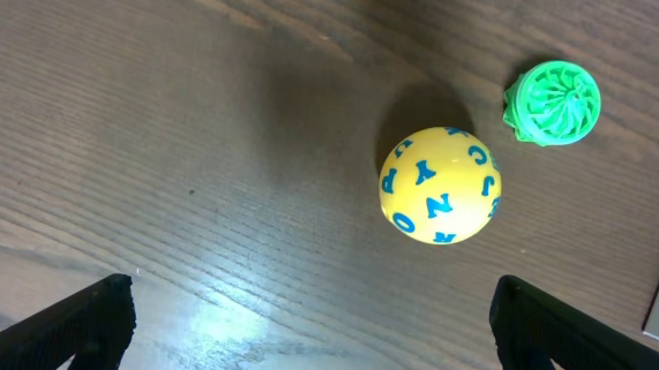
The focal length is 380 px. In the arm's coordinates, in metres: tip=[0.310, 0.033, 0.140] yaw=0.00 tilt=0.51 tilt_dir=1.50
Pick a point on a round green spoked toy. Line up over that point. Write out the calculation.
Round green spoked toy: at (552, 98)
Going straight down, the gripper lands at: (296, 227)
Offset right in the image ~ 0.156 m
Offset up in the image ~ 0.082 m
Image right, in the arm's axes = (cos(yaw), sin(yaw)) = (cos(0.00), sin(0.00)) = (1.000, 0.000)
Image up, in the arm's axes = (-sin(yaw), cos(yaw)) = (0.000, 1.000)
Move = offset right * image right + offset up * image up = 0.156 * (1.000, 0.000) + 0.082 * (0.000, 1.000) = (0.156, 0.082) m
New position = tip + move = (0.310, 0.033) + (0.156, 0.082) = (0.466, 0.115) m
Length of the move = sqrt(0.156**2 + 0.082**2) = 0.176 m
Already lined up (within 0.02 m)? 0.176 >= 0.02, so no
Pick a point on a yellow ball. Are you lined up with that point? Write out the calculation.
Yellow ball: at (439, 179)
Going straight down, the gripper lands at: (296, 227)
Offset right in the image ~ 0.070 m
Offset up in the image ~ 0.031 m
Image right, in the arm's axes = (cos(yaw), sin(yaw)) = (cos(0.00), sin(0.00)) = (1.000, 0.000)
Image up, in the arm's axes = (-sin(yaw), cos(yaw)) = (0.000, 1.000)
Move = offset right * image right + offset up * image up = 0.070 * (1.000, 0.000) + 0.031 * (0.000, 1.000) = (0.070, 0.031) m
New position = tip + move = (0.310, 0.033) + (0.070, 0.031) = (0.380, 0.064) m
Length of the move = sqrt(0.070**2 + 0.031**2) = 0.077 m
Lined up (within 0.02 m)? 0.077 >= 0.02, so no
